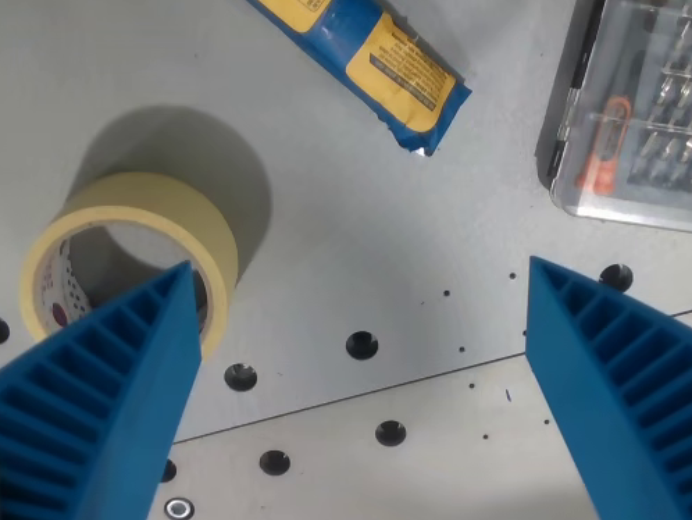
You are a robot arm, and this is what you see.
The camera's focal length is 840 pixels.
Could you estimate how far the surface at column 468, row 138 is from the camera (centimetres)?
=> 41.3
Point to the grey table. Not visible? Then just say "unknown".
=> column 377, row 345
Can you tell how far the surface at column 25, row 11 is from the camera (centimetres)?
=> 38.9
